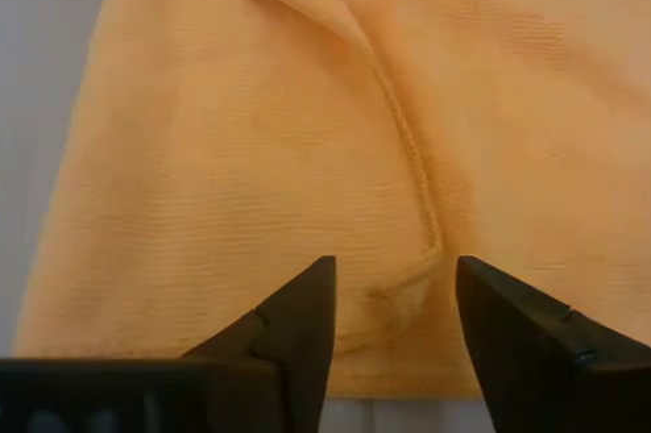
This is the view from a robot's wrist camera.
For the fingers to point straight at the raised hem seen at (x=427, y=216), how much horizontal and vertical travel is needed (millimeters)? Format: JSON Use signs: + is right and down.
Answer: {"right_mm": 12, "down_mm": -3}
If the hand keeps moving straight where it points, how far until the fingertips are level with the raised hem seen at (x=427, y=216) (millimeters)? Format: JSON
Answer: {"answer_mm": 29}
